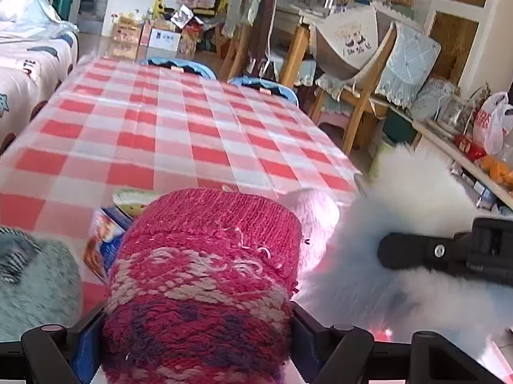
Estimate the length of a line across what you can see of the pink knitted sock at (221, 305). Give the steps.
Actual span ≈ 5.8 cm
Endpoints: (107, 295), (290, 312)
Apparent span = √((290 − 107)² + (312 − 295)²) = 184 px
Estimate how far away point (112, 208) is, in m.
0.291
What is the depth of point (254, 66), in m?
2.206
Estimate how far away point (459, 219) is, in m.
0.149
